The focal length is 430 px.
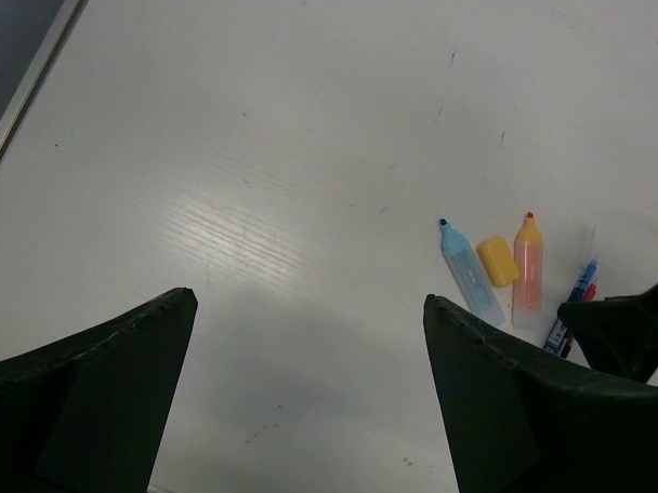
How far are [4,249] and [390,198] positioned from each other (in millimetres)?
304

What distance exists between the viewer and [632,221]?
1.337 ft

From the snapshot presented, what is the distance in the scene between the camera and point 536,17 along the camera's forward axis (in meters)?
0.409

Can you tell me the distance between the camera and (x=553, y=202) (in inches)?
15.53

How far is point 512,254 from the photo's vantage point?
38.1 cm

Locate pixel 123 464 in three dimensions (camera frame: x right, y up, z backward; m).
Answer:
(-0.049, -0.052, -0.099)

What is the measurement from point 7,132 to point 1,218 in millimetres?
68

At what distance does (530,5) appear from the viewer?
409 millimetres

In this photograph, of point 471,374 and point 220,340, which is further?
point 220,340

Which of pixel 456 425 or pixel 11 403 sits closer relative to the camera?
pixel 11 403

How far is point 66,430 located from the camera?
0.077 metres

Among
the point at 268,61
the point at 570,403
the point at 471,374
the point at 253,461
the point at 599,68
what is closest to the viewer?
the point at 570,403

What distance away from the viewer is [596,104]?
412 mm

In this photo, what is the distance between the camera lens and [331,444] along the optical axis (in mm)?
341

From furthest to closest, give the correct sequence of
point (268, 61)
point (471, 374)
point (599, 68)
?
point (599, 68) > point (268, 61) > point (471, 374)

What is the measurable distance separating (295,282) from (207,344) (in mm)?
85

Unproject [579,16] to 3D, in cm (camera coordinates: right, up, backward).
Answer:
(24.5, 22.5, -41.8)

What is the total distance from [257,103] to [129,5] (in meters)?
0.129

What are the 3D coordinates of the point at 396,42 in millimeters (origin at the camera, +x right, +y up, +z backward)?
(60, 183, -382)

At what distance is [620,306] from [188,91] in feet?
1.141

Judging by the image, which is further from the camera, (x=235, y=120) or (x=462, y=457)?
(x=235, y=120)

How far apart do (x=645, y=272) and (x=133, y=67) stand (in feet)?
1.622

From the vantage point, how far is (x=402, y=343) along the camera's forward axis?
0.358m
